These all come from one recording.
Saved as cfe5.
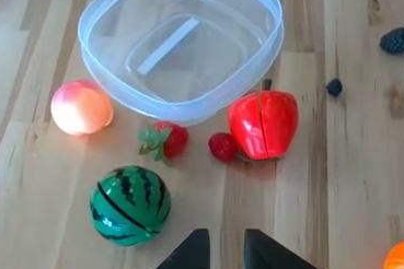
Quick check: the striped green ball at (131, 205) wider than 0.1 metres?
no
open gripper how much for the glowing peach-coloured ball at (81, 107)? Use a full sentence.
A grasp on the glowing peach-coloured ball at (81, 107) requires a jaw opening of about 0.054 metres.
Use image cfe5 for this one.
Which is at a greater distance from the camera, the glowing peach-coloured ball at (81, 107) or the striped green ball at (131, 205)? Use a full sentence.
Between the glowing peach-coloured ball at (81, 107) and the striped green ball at (131, 205), the object deeper in the scene is the glowing peach-coloured ball.
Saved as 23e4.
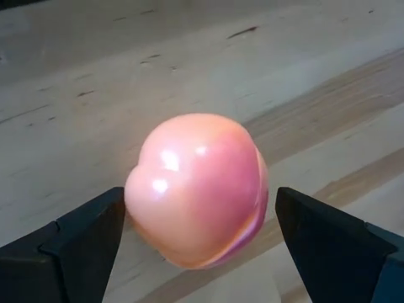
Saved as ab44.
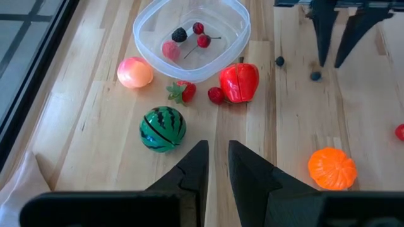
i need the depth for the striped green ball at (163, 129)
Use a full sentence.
The camera sees the striped green ball at (163, 129) at a depth of 0.251 metres.
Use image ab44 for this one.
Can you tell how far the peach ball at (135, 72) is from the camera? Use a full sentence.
The peach ball at (135, 72) appears at a camera distance of 0.309 metres.
